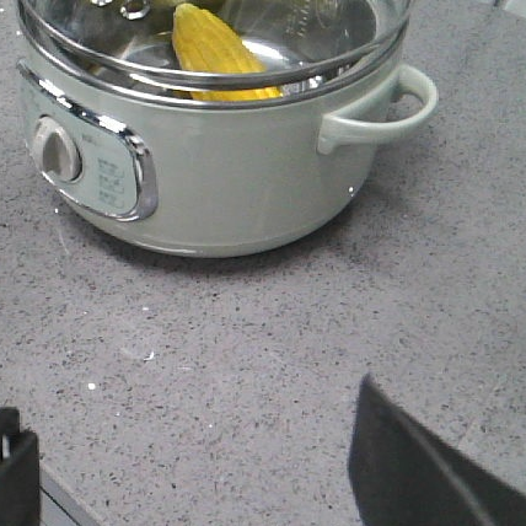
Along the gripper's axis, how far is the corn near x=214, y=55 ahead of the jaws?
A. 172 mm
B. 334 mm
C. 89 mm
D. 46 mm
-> B.
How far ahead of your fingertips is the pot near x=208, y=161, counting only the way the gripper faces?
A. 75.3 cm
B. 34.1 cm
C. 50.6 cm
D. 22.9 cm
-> D.
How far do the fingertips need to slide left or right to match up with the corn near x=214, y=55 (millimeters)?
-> right by 18 mm
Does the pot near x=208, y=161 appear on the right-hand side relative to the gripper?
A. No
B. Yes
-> B.
